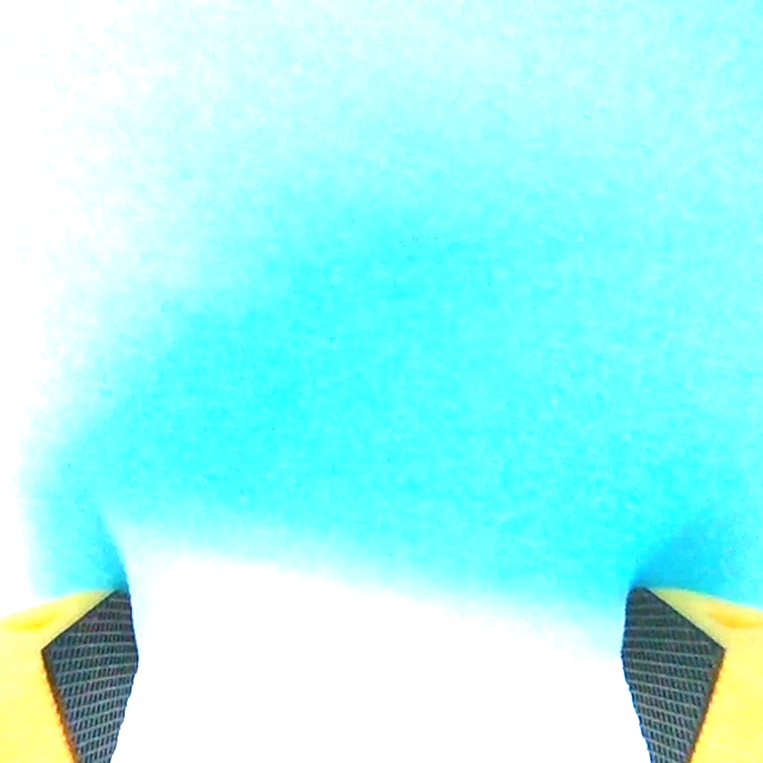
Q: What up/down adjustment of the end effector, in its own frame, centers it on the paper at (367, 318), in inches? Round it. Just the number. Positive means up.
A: 2
